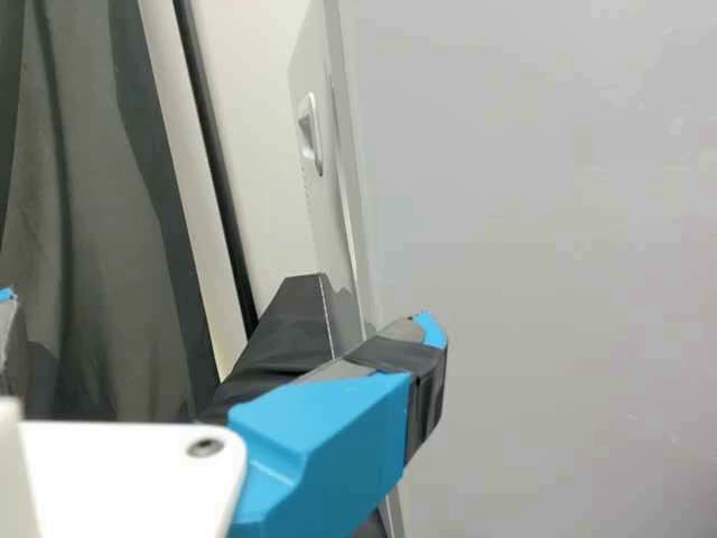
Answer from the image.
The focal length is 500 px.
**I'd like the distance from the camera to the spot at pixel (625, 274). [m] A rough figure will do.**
0.24 meters

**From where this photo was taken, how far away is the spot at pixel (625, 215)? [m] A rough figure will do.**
0.23 meters

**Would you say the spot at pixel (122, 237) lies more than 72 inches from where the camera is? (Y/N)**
N

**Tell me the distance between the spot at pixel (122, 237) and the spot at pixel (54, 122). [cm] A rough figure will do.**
22 centimeters

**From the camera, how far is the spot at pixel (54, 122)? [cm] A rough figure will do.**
87 centimeters

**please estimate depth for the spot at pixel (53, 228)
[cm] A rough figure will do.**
91 centimeters

